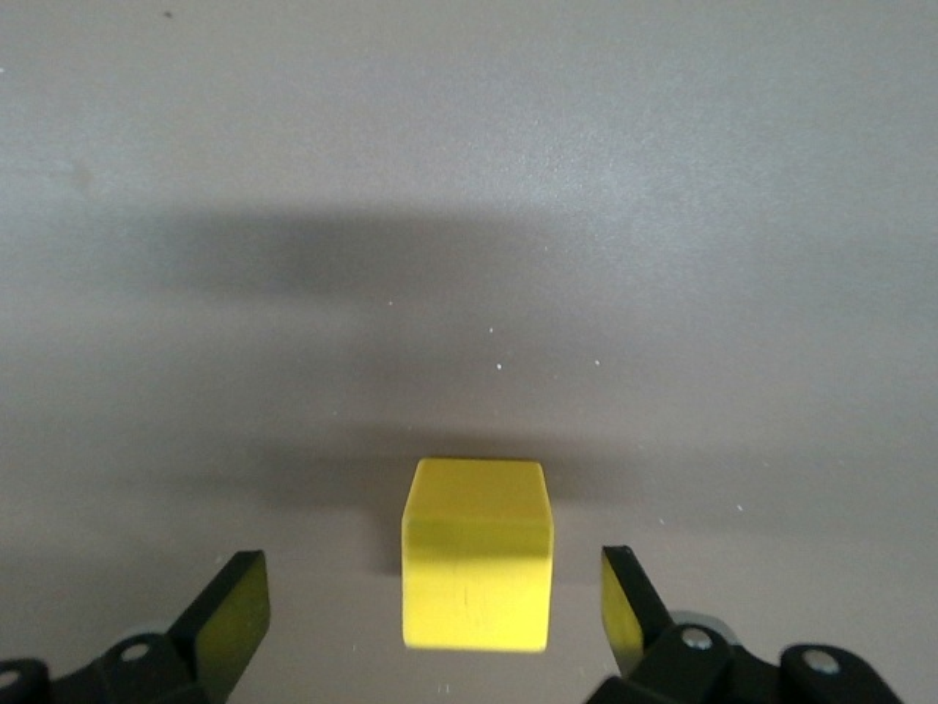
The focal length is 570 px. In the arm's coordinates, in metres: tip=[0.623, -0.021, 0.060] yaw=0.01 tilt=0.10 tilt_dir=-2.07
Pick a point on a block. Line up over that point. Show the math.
Block: pixel (477, 527)
Where the gripper would land: (444, 512)
Error right in the picture ≈ 0.011 m
Error up in the picture ≈ -0.003 m
Picture right, in the arm's axes = (cos(yaw), sin(yaw)) = (cos(0.01), sin(0.01)) = (1.000, 0.010)
Picture up, in the arm's axes = (-sin(yaw), cos(yaw)) = (-0.010, 1.000)
Move = error right · picture right + error up · picture up = 0.011 · (1.000, 0.010) + (-0.003) · (-0.010, 1.000) = (0.011, -0.003) m
Target = tip + move = (0.623, -0.021) + (0.011, -0.003) = (0.634, -0.024) m
Length of the move = √(0.011² + (-0.003)²) = 0.011 m
Lined up before the move (within 0.02 m)? 0.011 < 0.02, so yes
